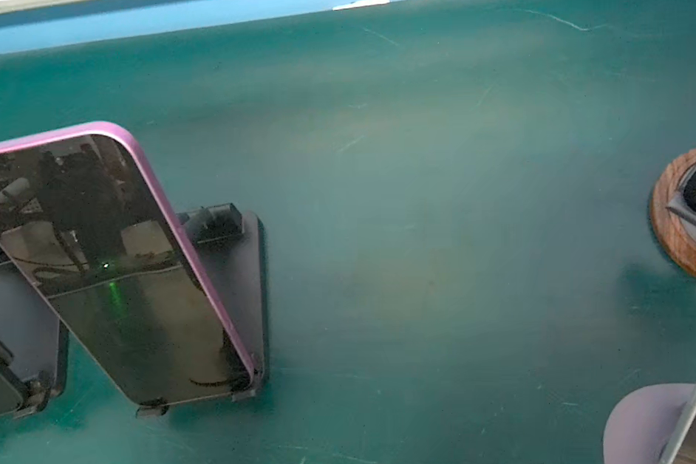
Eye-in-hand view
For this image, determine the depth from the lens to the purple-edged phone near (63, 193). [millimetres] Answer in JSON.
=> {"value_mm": 199}
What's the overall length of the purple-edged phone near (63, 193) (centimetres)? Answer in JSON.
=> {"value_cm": 14.6}
